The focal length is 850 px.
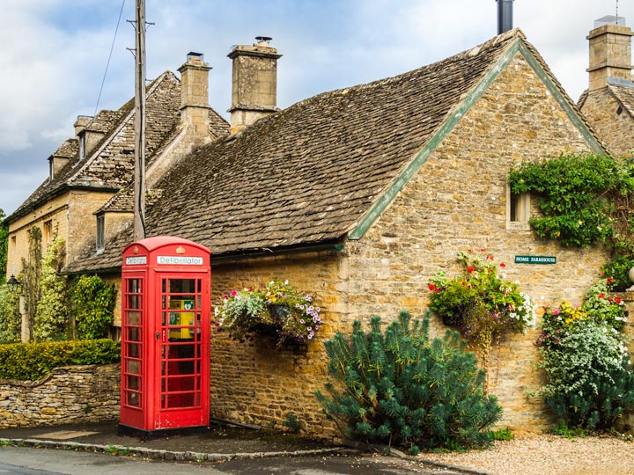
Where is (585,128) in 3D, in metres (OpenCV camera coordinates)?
(4.87, -1.97, 15.36)

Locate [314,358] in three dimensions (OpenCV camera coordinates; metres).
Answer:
(-0.03, 1.88, 13.15)

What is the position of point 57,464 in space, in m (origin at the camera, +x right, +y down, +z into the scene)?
(-3.59, 3.15, 11.70)

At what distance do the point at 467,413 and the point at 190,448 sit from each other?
4.04m

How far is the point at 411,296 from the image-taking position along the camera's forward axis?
13.2 meters

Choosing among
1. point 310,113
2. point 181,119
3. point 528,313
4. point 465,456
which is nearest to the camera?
point 465,456

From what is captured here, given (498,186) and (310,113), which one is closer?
(498,186)

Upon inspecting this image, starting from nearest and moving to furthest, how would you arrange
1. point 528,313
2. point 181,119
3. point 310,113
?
point 528,313 < point 310,113 < point 181,119

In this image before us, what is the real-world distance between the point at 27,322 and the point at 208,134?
8776 millimetres

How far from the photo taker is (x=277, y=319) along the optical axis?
12.9 meters

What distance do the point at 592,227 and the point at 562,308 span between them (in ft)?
5.03

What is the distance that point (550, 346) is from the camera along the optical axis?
47.5ft

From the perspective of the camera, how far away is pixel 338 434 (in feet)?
41.3

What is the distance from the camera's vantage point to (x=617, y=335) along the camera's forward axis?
14281mm

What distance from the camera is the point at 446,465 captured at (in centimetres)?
1084

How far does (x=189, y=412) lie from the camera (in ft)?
44.3

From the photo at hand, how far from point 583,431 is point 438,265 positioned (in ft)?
12.2

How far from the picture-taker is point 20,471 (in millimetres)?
11086

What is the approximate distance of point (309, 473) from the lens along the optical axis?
10461mm

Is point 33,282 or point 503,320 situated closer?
point 503,320

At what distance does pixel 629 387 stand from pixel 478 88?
553 centimetres

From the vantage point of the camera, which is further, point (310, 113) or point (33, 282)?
point (33, 282)

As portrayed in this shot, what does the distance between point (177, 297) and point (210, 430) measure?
2.48 m
